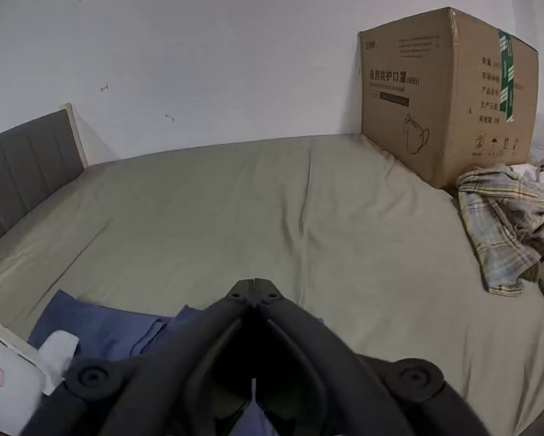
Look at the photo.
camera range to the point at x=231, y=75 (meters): 0.874
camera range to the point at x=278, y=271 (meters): 0.384
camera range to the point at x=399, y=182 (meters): 0.605
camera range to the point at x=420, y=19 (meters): 0.410
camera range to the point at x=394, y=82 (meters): 0.668
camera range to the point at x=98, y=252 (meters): 0.429
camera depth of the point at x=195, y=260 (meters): 0.412
